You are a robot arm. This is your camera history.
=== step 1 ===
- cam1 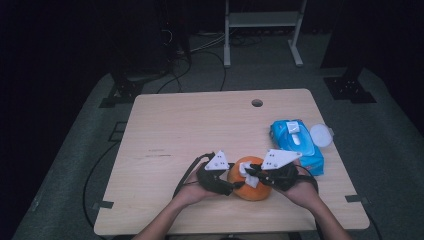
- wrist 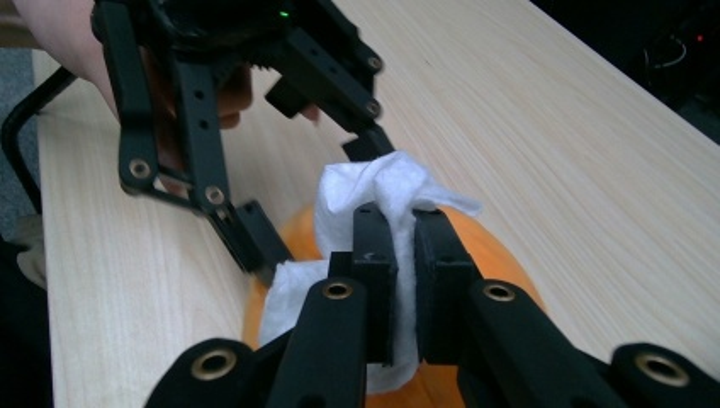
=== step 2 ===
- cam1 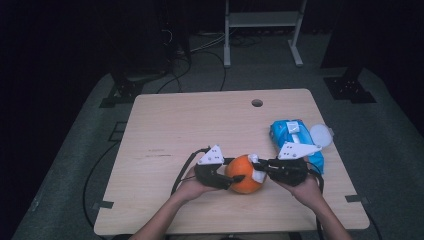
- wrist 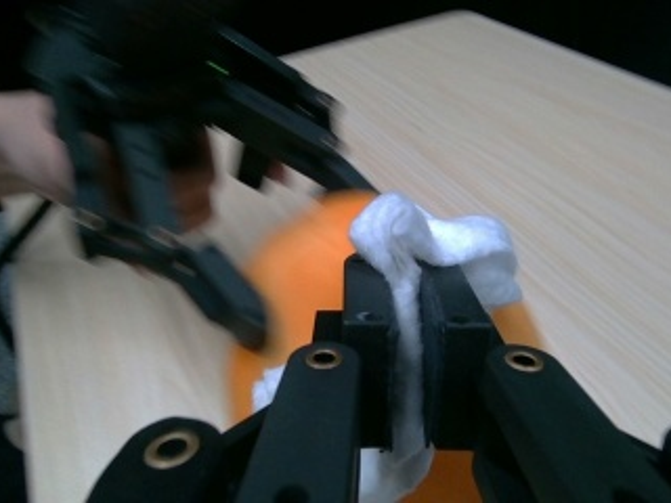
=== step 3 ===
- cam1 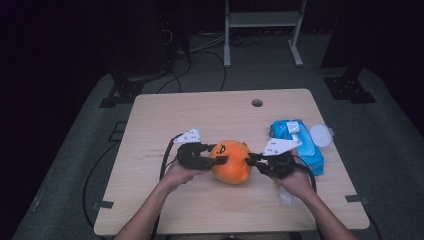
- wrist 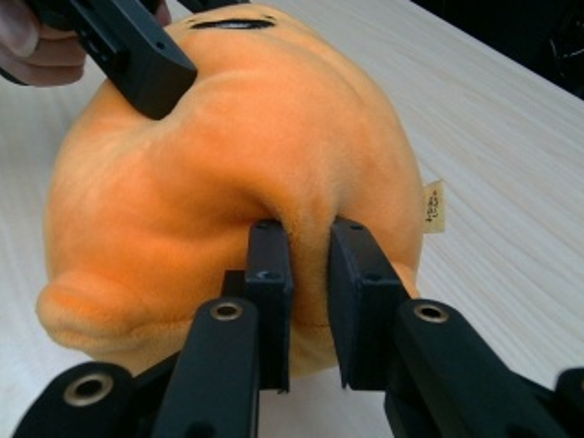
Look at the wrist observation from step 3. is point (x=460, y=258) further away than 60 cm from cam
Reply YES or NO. NO.
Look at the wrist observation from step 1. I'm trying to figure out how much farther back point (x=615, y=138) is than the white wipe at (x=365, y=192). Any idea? Roughly 28.4 cm.
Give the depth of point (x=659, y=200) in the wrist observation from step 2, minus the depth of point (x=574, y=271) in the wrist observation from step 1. 6.4 cm.
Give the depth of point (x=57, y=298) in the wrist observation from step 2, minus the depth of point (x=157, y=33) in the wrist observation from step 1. 17.3 cm.
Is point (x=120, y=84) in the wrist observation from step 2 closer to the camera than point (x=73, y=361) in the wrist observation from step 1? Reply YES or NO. YES.
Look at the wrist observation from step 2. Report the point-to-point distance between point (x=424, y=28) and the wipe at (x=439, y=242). Roughly 60.2 cm.
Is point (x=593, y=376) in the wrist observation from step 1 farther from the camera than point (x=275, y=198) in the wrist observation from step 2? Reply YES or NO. NO.
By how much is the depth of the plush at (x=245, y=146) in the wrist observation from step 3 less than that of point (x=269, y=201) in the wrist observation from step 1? 14.3 cm.
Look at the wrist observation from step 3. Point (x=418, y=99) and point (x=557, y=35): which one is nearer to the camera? Point (x=418, y=99).
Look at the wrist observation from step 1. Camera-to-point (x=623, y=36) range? Roughly 132.5 cm.
